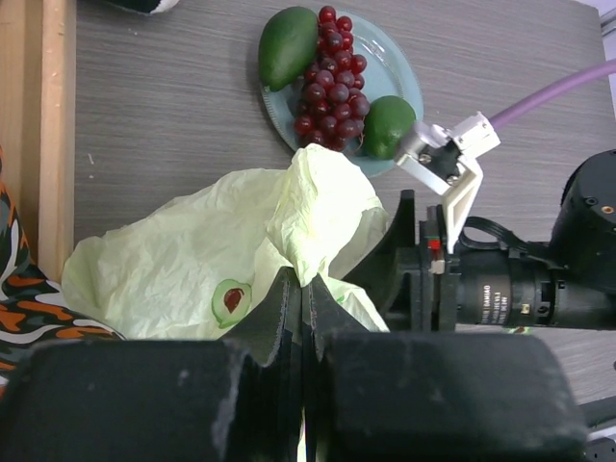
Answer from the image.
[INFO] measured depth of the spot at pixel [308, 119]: 0.40m
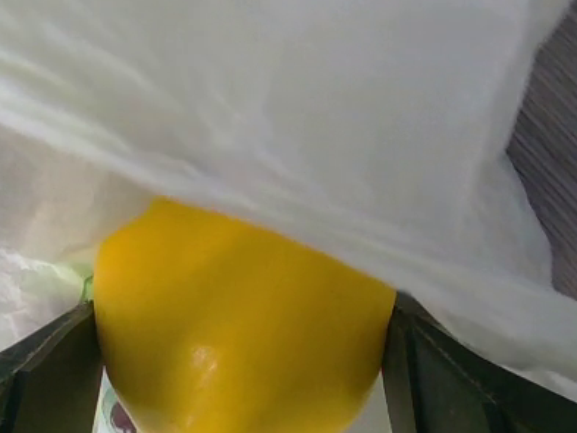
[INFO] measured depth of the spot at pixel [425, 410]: 0.11m
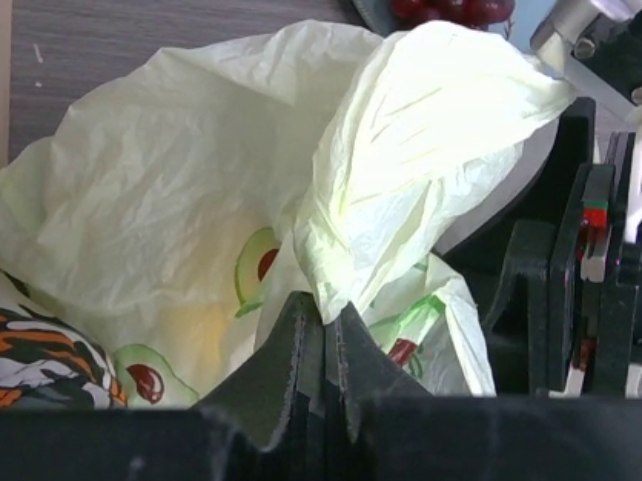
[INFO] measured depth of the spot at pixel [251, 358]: 0.10m
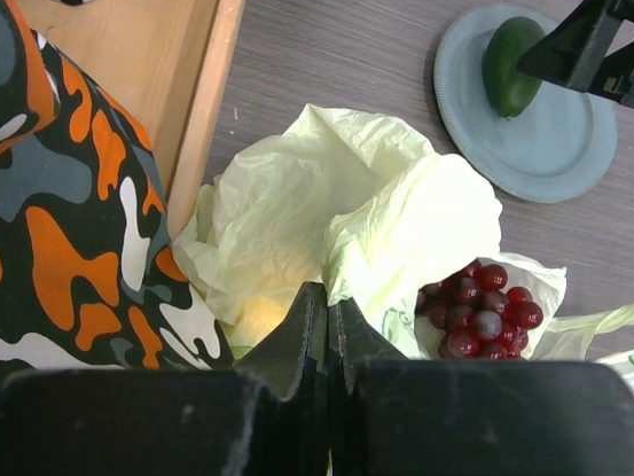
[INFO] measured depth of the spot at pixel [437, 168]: 0.16m
